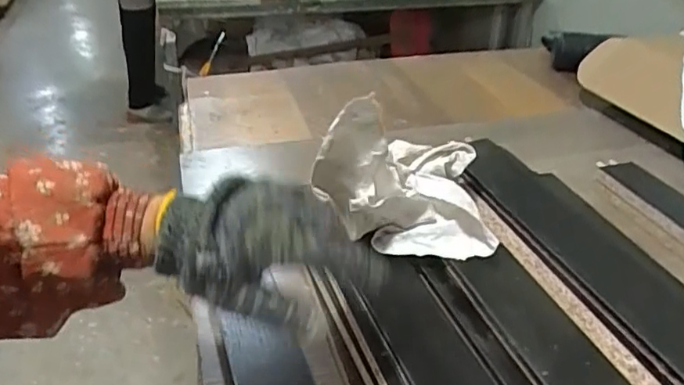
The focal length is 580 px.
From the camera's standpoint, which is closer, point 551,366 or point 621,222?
point 551,366

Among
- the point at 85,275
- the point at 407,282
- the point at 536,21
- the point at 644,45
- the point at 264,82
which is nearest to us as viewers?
the point at 85,275

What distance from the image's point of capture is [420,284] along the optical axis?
476mm

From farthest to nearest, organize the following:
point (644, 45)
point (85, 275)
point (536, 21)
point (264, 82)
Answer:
point (536, 21) → point (264, 82) → point (644, 45) → point (85, 275)

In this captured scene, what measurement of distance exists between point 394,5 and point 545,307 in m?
1.26

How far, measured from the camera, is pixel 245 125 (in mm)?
948

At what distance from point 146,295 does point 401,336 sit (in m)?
1.56

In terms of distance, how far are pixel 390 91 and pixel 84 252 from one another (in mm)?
783

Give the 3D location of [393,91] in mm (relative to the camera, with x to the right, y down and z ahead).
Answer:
(95, -188, 1066)

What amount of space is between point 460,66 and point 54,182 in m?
0.84

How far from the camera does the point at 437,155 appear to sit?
1.696ft

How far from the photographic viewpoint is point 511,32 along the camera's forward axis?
1590 millimetres

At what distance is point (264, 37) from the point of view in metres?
2.35

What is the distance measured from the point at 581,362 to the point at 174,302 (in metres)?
1.58

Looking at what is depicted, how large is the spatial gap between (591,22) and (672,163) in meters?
0.62

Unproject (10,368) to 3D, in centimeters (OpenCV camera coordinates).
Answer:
(-91.9, 49.0, 159.8)

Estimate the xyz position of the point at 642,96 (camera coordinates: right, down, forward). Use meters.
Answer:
(0.471, -0.150, 0.901)

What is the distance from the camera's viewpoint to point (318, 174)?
49.6cm

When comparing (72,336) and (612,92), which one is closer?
(612,92)

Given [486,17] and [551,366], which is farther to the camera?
[486,17]

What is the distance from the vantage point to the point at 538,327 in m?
0.41

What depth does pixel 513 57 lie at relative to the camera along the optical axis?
108.7 centimetres

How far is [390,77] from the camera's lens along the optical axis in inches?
42.54
